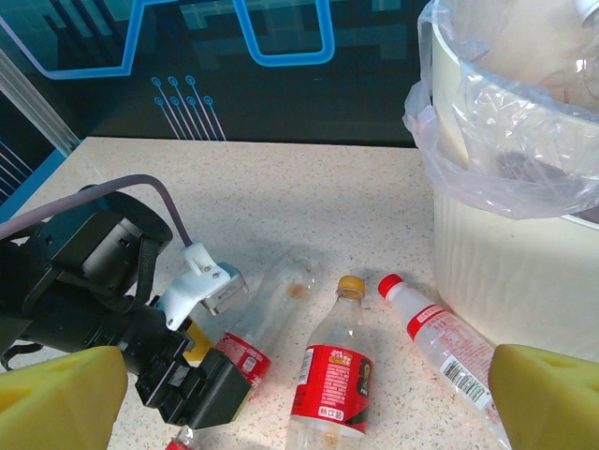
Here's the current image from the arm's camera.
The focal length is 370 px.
**Let me know how far beyond point (254,274) point (188,87) sits along the viewing direction. Roughly is fine. Answer in a sentence.**
I'd say 133 mm.

**Of point (348,183) and point (557,212), which sits deeper in the scene? Answer in a sentence.**
Point (348,183) is further away.

**What's the z-distance of point (51,73) from the camera? Roughly is fine. Answer in a sentence.**
The camera is 707 mm from point (51,73).

**Is it point (437,364) or point (126,21) that's closer to the camera? Answer in a sentence.**
The closer one is point (437,364).

**How much is the distance from point (348,183) to point (51,73)? Roughly is fine. Answer in a sentence.**
They're about 624 mm apart.

**How distant is point (126,21) from point (188,87)? Roughly is fine. Tell me briefly.**
About 129 mm, straight-line.

**I'm wondering how far point (557,212) is from point (437,364). Roughly is fine. Tell me briefly.**
Roughly 234 mm.

